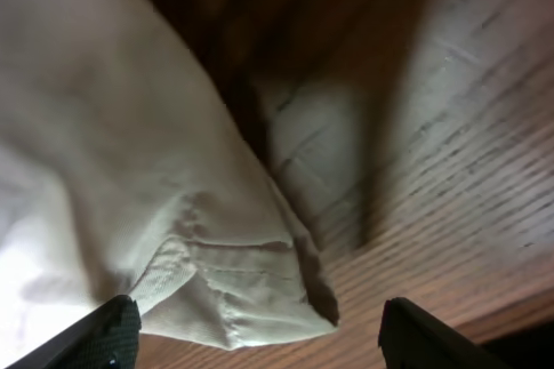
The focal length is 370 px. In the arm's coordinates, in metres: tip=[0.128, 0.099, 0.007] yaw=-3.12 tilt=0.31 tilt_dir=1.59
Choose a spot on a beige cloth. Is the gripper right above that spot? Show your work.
Beige cloth: at (88, 193)
Going straight down, the gripper lands at: (258, 316)
Error right in the picture ~ -0.039 m
Error up in the picture ~ 0.030 m
Picture right, in the arm's axes = (cos(yaw), sin(yaw)) = (cos(-3.12), sin(-3.12)) = (-1.000, -0.022)
Picture up, in the arm's axes = (-sin(yaw), cos(yaw)) = (0.022, -1.000)
Move = error right * picture right + error up * picture up = -0.039 * (-1.000, -0.022) + 0.030 * (0.022, -1.000) = (0.040, -0.029) m
New position = tip + move = (0.128, 0.099) + (0.040, -0.029) = (0.168, 0.070) m
Distance to move = sqrt(0.040**2 + (-0.029)**2) = 0.049 m
Lined up (within 0.02 m)? 0.049 >= 0.02, so no
